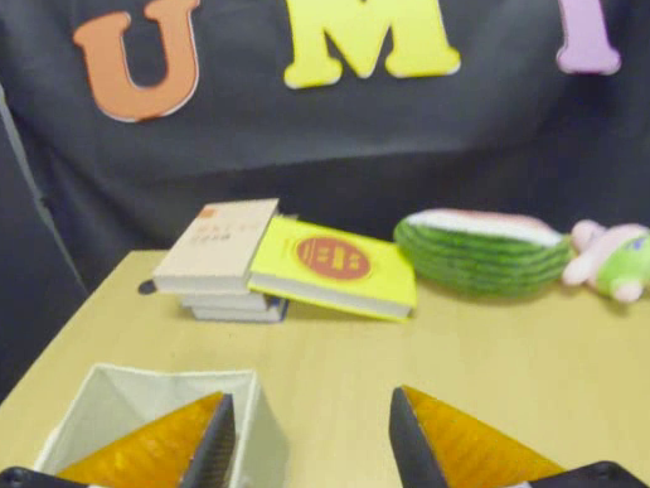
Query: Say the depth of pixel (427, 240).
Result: 0.670 meters
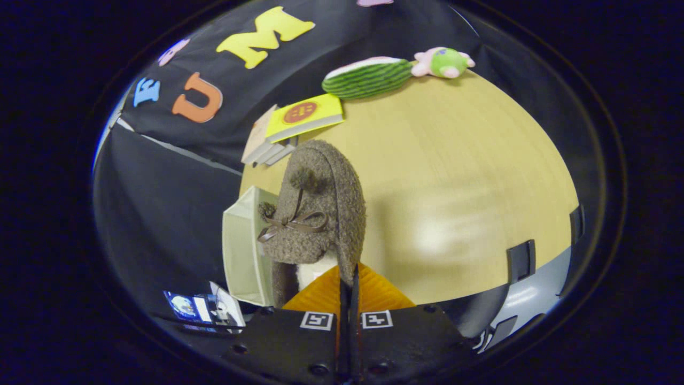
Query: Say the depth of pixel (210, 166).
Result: 0.909 meters
